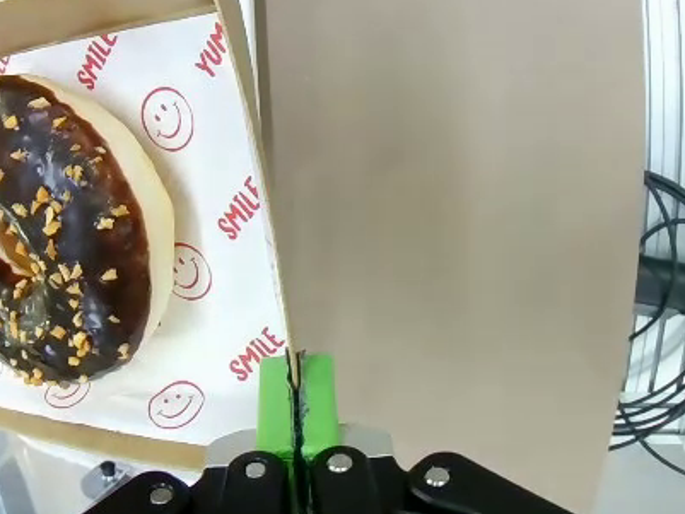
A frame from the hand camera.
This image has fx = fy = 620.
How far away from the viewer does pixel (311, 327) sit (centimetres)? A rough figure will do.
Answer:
46 centimetres
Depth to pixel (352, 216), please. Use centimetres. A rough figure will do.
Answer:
43 centimetres
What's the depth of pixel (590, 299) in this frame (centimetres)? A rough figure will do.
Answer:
40 centimetres
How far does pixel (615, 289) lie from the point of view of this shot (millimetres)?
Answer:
392 millimetres
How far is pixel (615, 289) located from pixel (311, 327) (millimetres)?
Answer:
220 millimetres
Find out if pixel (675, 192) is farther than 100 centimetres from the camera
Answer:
No
